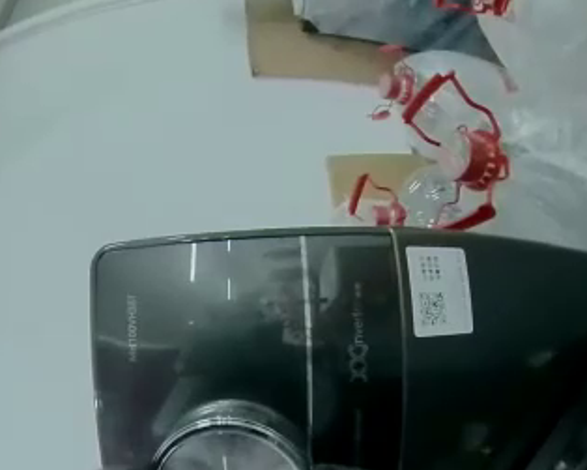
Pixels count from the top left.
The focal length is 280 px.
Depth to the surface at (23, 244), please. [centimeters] 79.6
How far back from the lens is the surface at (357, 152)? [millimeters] 1112
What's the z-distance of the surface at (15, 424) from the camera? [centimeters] 59.2
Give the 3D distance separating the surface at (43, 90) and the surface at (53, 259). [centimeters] 82.1
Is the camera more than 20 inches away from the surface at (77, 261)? Yes.
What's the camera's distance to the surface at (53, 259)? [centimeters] 80.5
